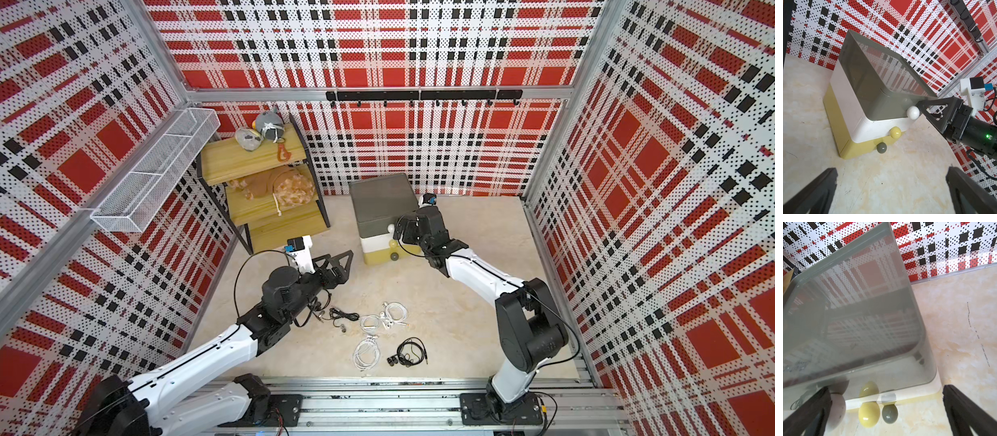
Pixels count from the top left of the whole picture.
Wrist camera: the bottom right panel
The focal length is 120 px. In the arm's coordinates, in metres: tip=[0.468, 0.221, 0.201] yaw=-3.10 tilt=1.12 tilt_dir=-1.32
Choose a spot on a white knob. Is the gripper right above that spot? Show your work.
White knob: at (838, 409)
Spot straight below the gripper: (924, 409)
Offset right in the picture ~ -0.037 m
Offset up in the picture ~ -0.008 m
Picture right, in the arm's axes = (cos(yaw), sin(yaw)) = (cos(-3.10), sin(-3.10)) = (-0.999, -0.042)
Picture up, in the arm's axes = (-sin(yaw), cos(yaw)) = (0.042, -0.999)
Move = offset right * picture right + offset up * picture up = -0.037 * (-0.999, -0.042) + (-0.008) * (0.042, -0.999) = (0.037, 0.010) m
Goal = tip + move = (0.468, 0.221) + (0.037, 0.010) = (0.505, 0.231) m
Distance to move = sqrt(0.037**2 + 0.010**2) = 0.038 m
Lined up (within 0.02 m)? 0.038 >= 0.02, so no
